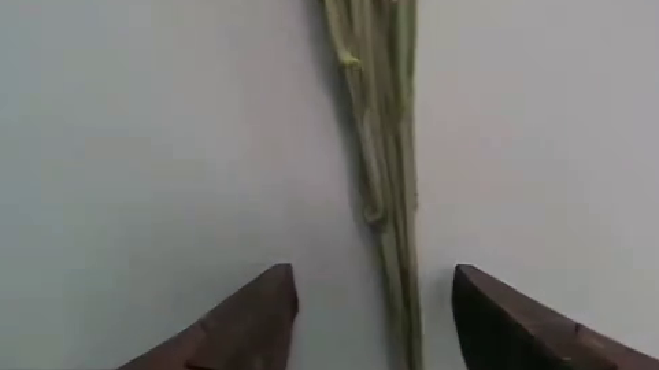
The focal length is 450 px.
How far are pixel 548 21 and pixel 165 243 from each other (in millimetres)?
97

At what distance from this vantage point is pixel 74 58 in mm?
91

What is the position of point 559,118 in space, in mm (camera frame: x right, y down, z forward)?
(51, -15, 99)

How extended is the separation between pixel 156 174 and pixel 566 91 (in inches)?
3.57

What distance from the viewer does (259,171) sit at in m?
0.09

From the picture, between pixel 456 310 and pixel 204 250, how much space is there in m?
0.06

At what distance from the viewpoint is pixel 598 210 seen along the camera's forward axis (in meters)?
0.10

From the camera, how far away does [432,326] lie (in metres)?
0.09

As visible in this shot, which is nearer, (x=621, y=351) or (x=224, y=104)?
(x=621, y=351)

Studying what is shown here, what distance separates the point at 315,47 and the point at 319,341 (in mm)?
62

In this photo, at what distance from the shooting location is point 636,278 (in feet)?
0.32

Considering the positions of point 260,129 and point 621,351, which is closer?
point 621,351

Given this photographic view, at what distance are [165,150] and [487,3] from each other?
0.08 metres

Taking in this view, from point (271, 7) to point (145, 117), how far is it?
3.5 cm

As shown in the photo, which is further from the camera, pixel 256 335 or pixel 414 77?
pixel 414 77

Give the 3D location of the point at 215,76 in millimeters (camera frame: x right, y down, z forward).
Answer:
(-24, -22, 94)

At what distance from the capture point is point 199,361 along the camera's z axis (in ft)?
0.20

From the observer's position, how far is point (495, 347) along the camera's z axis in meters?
0.08

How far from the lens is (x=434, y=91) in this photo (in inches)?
3.85

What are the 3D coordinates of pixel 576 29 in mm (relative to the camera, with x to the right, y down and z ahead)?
(56, -35, 102)

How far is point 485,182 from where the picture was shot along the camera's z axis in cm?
9.6
